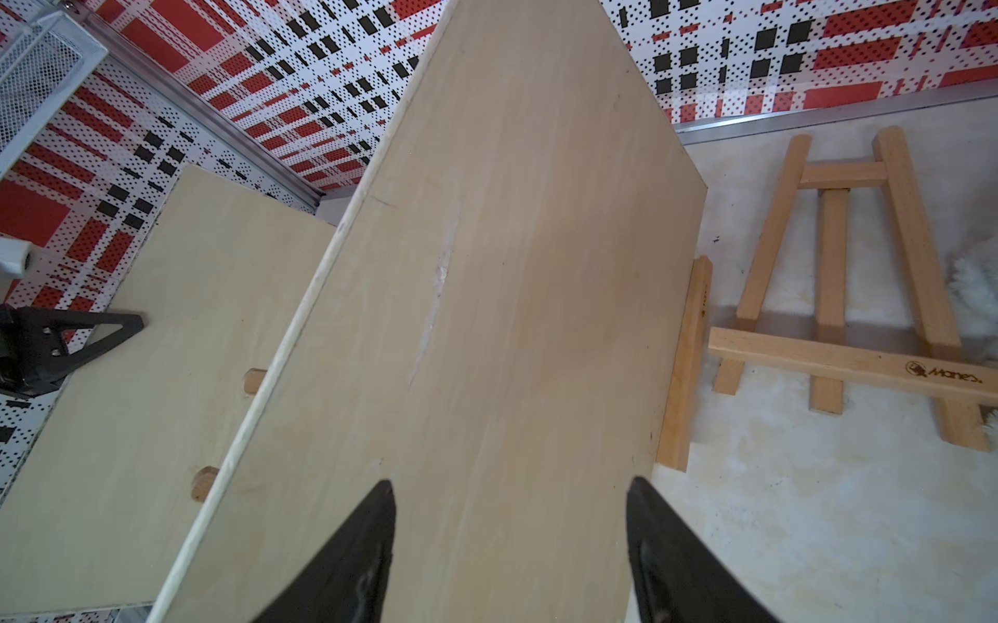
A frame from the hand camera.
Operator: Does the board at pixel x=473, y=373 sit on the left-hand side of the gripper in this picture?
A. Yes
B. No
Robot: A
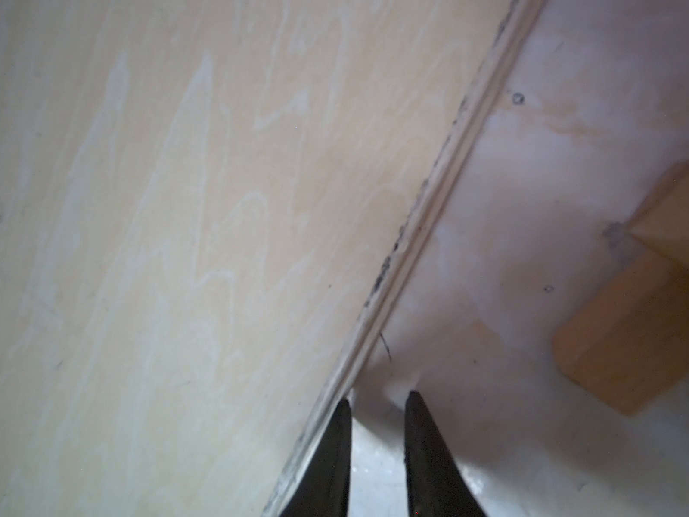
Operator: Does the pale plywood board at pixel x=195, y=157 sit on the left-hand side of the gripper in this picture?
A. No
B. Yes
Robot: B
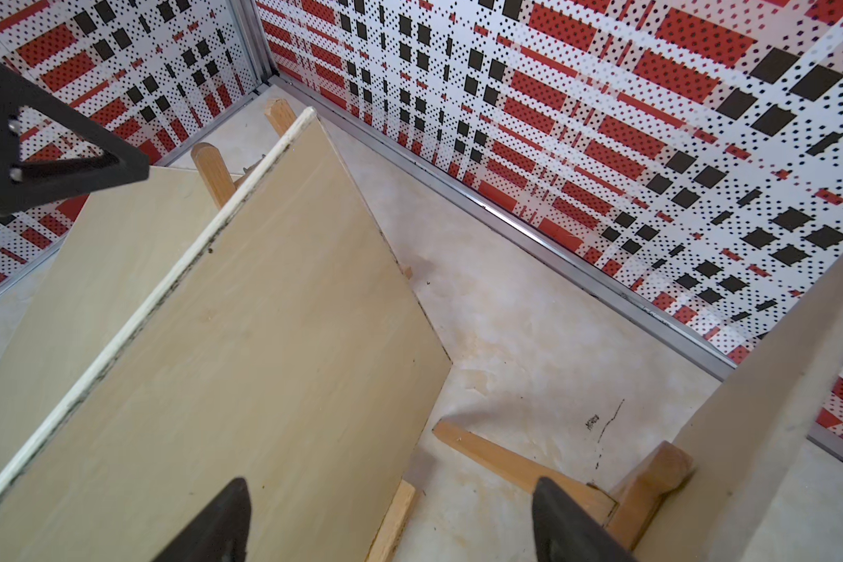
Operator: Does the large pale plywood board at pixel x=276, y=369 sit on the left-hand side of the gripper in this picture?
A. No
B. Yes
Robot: B
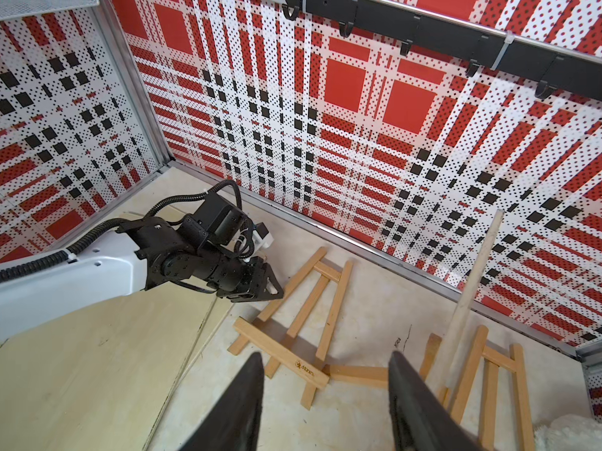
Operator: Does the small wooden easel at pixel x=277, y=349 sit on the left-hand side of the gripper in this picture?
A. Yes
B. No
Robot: A
